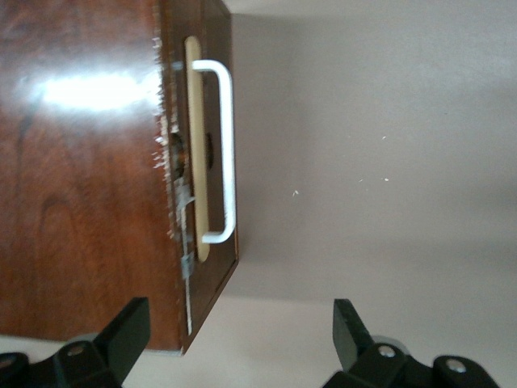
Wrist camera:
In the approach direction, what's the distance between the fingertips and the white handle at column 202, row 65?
I'd say 4.8 in.
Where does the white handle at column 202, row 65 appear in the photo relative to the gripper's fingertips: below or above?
The white handle at column 202, row 65 appears above the gripper's fingertips in the photo.
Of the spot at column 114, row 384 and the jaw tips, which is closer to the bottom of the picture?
The spot at column 114, row 384 is closer to the bottom edge than the jaw tips.
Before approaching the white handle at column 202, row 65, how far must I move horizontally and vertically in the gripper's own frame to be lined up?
The gripper should go 1.6 in left and 6.6 in up.
